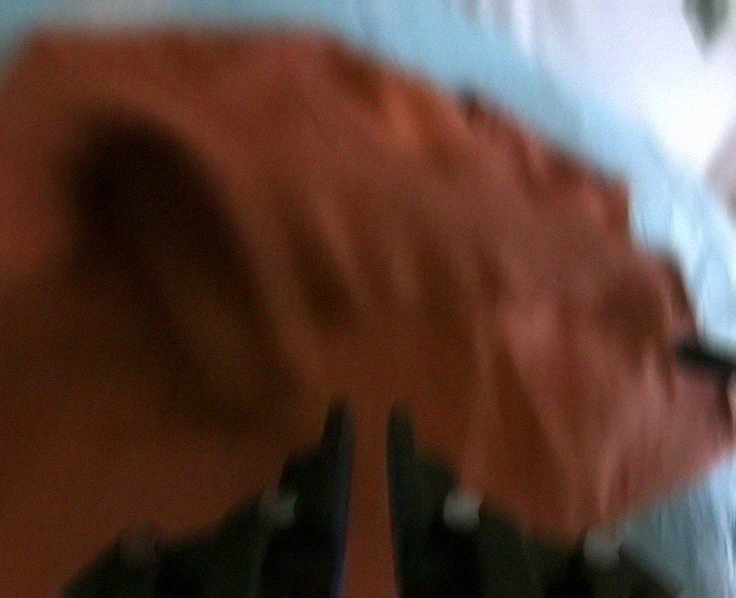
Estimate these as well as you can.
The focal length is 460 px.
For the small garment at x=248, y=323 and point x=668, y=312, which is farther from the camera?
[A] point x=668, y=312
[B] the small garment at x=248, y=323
[A]
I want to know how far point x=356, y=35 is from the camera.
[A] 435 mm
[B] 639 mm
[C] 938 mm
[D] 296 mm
[D]
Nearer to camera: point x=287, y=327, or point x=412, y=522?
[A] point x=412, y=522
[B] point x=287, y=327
[A]
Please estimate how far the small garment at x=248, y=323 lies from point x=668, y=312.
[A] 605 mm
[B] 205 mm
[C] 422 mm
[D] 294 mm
[D]
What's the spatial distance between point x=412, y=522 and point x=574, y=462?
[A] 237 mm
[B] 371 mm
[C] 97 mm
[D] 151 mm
[D]
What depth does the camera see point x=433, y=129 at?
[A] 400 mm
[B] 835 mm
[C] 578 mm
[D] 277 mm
[D]
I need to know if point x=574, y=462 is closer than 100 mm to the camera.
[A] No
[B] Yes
[A]
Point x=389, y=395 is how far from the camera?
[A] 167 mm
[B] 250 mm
[A]
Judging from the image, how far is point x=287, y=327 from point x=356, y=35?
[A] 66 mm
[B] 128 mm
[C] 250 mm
[C]
